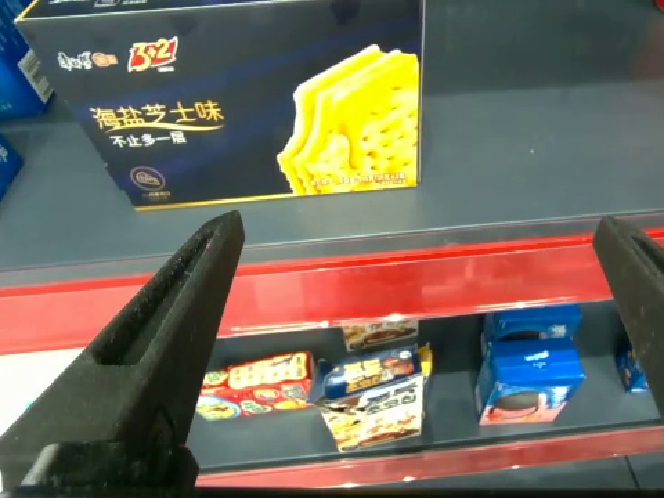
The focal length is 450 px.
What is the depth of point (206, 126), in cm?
21.1
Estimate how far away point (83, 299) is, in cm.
22.6
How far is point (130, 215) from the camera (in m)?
0.24
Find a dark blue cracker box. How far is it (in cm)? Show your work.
Location: (259, 112)
Edge pixels: (69, 104), (419, 104)
Span in the image = 419 - 69 = 350 px
True span ~ 15.7 cm
Distance from the camera = focal length * true span / span in the image = 450 * 15.7 / 350 = 20.2 cm
